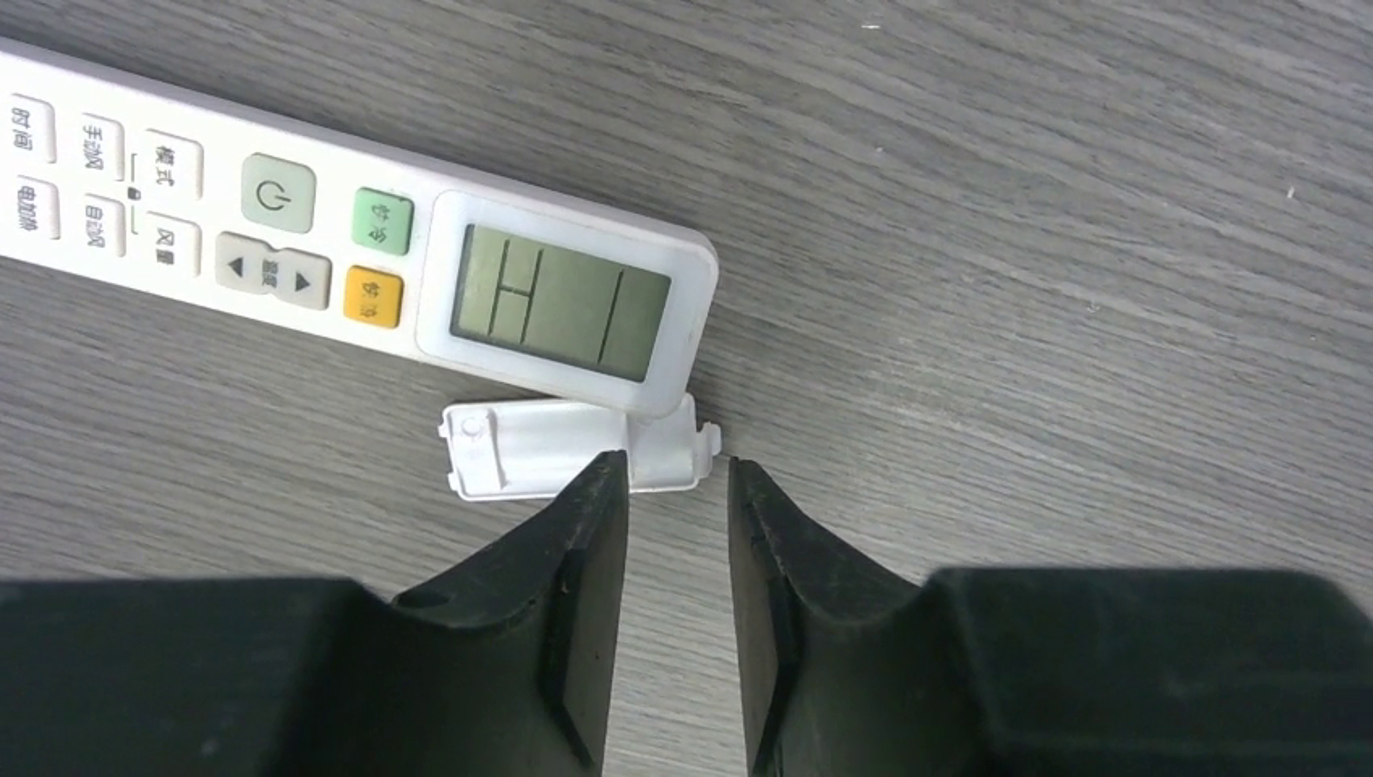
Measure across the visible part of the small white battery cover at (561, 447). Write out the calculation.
Actual size ≈ 6.1 cm
Edge pixels: (448, 453), (720, 439)
Size in the image = √((720 − 448)² + (453 − 439)²) = 272 px
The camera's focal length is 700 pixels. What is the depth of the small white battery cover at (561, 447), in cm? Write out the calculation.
Distance from the camera = focal length × actual size / size in the image = 700 × 6.1 / 272 = 15.7 cm
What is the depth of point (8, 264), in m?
0.14
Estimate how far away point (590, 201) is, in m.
0.14
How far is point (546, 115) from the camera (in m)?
0.13
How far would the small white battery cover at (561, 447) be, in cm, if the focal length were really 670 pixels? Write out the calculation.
Distance from the camera = focal length × actual size / size in the image = 670 × 6.1 / 272 = 15.0 cm
